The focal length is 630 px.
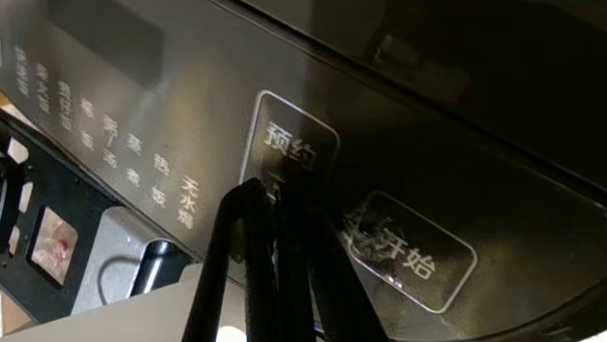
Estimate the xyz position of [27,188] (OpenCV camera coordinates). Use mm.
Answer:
(-251, 15, 541)

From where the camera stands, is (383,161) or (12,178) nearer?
(383,161)

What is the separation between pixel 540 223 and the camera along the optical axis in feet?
0.323

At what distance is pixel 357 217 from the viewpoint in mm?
117

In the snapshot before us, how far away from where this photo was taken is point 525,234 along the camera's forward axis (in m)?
0.101

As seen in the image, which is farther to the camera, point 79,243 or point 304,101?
point 79,243

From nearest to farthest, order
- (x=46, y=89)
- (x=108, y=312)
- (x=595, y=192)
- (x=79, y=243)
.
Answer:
(x=595, y=192) < (x=46, y=89) < (x=108, y=312) < (x=79, y=243)

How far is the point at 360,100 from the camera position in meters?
0.104

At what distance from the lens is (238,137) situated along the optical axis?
0.125 metres

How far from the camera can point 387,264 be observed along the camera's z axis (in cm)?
11.7

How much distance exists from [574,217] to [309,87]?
0.147 ft

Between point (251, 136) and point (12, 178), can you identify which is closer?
point (251, 136)

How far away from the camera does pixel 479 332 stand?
113 millimetres

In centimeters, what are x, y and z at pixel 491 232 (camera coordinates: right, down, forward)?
(2.9, 1.0, 10.3)

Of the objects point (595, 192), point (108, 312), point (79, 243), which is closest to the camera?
point (595, 192)

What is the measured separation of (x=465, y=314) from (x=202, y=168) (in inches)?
2.38

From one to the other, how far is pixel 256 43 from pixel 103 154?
0.207ft

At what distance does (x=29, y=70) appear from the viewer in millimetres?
159

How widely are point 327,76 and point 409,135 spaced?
16 millimetres

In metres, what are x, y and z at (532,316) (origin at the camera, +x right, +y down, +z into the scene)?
(0.037, 0.024, 0.106)

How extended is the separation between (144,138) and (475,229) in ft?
0.248

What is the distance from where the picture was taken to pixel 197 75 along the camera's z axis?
0.402 feet

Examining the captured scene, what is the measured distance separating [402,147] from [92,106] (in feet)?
0.266
